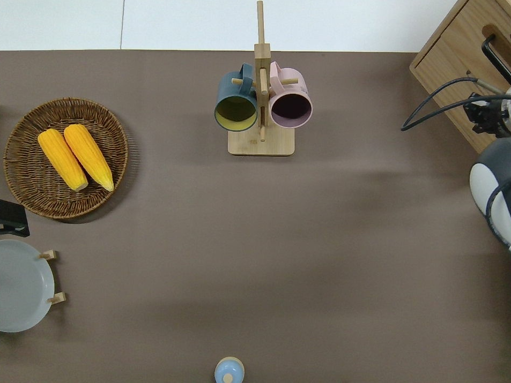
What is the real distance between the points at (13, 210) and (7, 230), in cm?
2.5
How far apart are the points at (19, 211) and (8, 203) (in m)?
0.021
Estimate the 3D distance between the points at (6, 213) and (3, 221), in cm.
1.0
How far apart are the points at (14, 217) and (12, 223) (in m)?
0.008
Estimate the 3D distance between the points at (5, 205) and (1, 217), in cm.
1.9
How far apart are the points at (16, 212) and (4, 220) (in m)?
0.032
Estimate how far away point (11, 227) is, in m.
0.471
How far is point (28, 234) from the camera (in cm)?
51.4
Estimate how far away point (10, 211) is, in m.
0.451
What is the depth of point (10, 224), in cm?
45.4
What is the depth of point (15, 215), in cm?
46.8
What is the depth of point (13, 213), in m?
0.469
